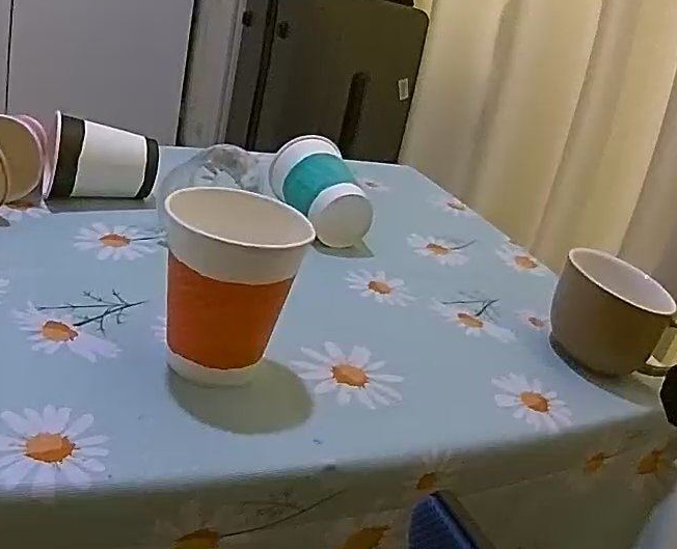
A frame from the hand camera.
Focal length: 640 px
| pixel 188,420 distance from lens | 31 cm |
| pixel 459,232 depth (from camera) | 69 cm |
| measured depth of pixel 243,387 | 35 cm |
